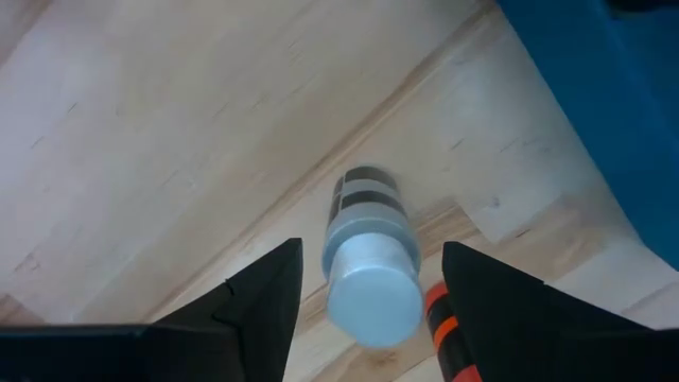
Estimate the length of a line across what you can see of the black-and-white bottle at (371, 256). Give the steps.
True size ≈ 3.2 cm
Opposite edges: (323, 259), (419, 254)
Apparent size = √((419 - 323)² + (259 - 254)²) = 96 px
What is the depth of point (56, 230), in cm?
20.2
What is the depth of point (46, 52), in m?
0.17
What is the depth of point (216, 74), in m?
0.17
